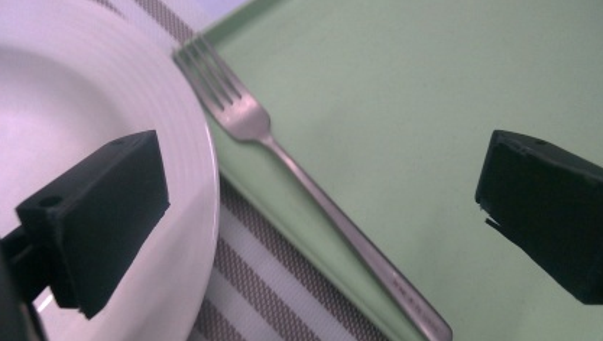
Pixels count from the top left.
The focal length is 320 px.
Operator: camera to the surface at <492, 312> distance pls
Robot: About 156 mm.
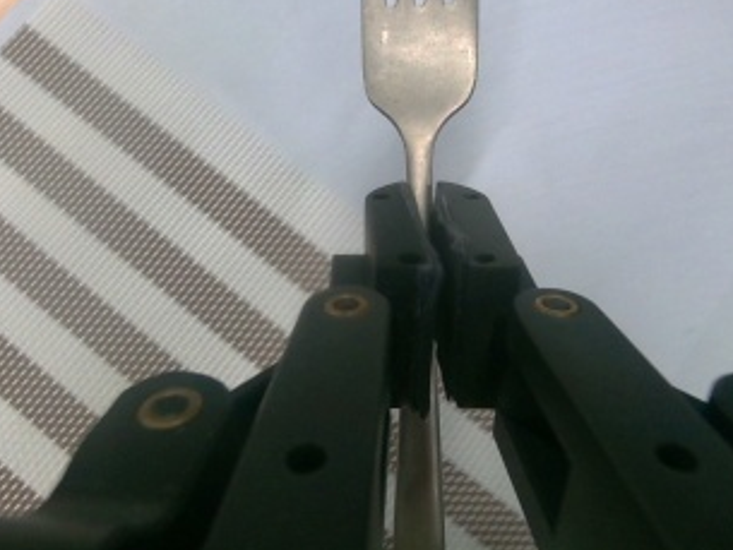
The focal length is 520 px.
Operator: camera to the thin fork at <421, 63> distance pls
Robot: About 113 mm.
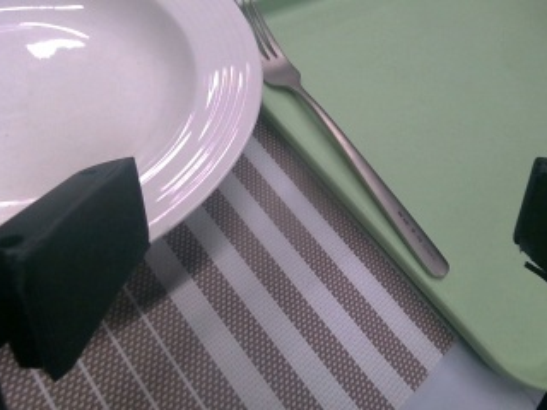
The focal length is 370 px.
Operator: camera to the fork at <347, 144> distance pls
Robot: About 201 mm.
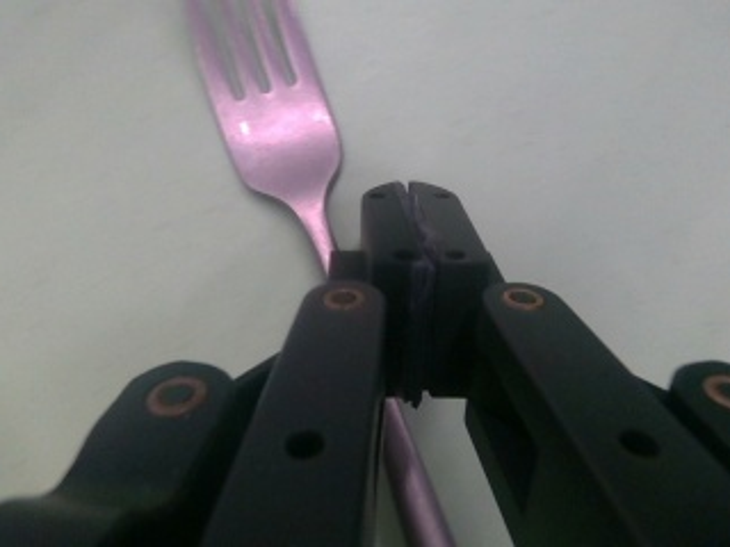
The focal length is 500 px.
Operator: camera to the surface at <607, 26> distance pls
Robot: About 122 mm.
